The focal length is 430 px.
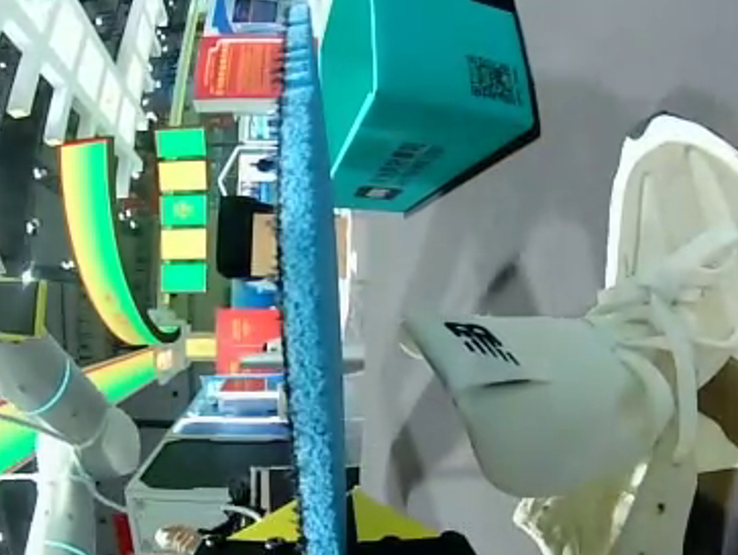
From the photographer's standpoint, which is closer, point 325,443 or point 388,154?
point 325,443

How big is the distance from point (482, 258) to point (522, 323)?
0.32m

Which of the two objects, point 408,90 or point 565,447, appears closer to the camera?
point 565,447

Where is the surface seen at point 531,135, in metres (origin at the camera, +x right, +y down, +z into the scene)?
(0.140, -0.125, 0.342)

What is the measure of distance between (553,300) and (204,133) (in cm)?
779.6

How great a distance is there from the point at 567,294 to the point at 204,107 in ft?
25.07

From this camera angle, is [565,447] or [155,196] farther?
[155,196]

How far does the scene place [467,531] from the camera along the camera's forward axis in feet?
1.32

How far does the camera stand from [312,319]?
0.204 ft

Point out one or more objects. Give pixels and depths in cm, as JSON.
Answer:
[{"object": "shoe tongue", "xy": [539, 390], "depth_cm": 10.0}, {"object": "teal shoebox", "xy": [437, 54], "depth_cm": 31.3}]

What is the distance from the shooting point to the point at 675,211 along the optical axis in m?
0.14

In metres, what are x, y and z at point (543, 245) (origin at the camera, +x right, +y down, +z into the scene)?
(0.140, -0.029, 0.330)

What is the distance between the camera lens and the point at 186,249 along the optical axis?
6.98 meters

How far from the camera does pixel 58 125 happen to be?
573.7 cm

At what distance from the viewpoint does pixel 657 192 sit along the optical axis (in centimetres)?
15.6

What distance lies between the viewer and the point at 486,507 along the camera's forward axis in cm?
37.7

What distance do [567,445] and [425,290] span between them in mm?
498

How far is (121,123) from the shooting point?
23.113 feet
